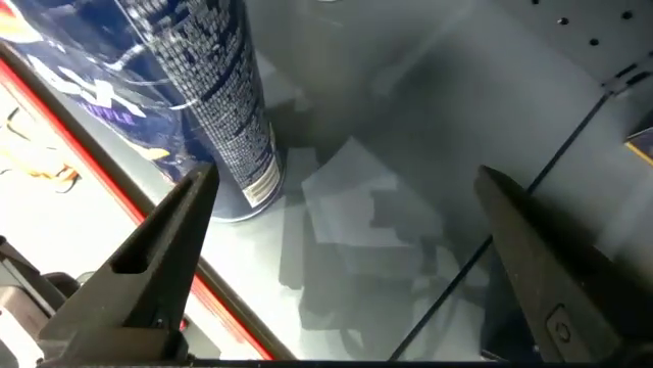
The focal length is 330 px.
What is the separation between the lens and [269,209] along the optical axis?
21.2 cm

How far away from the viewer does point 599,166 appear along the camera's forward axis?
0.740 feet

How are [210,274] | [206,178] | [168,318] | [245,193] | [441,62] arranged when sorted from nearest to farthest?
1. [168,318]
2. [206,178]
3. [245,193]
4. [210,274]
5. [441,62]

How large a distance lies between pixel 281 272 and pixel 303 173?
0.212 ft

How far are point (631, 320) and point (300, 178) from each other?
0.17 m

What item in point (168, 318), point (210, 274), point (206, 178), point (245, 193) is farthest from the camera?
point (210, 274)

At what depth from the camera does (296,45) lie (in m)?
0.25

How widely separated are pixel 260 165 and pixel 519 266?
0.372 ft

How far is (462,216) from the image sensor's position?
0.22 m

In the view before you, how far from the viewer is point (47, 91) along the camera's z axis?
226 millimetres

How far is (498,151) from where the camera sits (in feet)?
0.75

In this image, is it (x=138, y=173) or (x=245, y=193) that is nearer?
(x=245, y=193)

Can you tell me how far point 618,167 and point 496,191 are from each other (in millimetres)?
195

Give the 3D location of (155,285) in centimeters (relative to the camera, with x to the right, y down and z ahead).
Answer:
(-3.7, 2.2, 7.3)

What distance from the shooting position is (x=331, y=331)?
0.19 meters

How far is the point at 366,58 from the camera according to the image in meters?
0.25

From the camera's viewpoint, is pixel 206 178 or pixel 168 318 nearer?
pixel 168 318

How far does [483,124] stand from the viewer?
234 mm

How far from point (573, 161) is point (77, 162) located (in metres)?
0.33

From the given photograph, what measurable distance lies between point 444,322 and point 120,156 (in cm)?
22.7

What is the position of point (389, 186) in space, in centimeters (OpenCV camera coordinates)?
(4.2, 0.2, 21.9)

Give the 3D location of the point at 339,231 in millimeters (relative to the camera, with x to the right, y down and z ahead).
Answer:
(9, 30, 210)

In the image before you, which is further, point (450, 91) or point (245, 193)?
point (450, 91)
